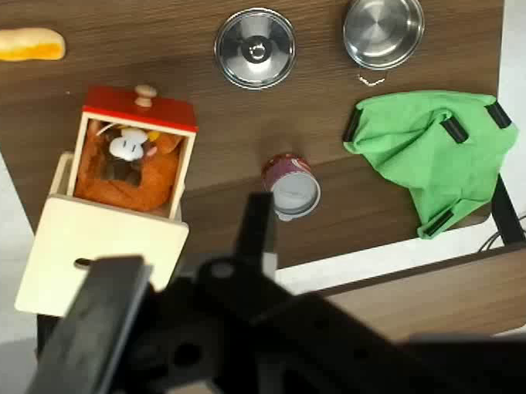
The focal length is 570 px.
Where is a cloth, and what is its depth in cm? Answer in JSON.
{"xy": [446, 170], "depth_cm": 79.7}
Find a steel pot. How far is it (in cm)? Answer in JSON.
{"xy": [385, 14], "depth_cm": 68.5}
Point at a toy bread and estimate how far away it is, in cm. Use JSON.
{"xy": [14, 45], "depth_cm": 59.2}
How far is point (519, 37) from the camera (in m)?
1.537
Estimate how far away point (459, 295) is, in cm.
91.1
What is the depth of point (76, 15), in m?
0.612
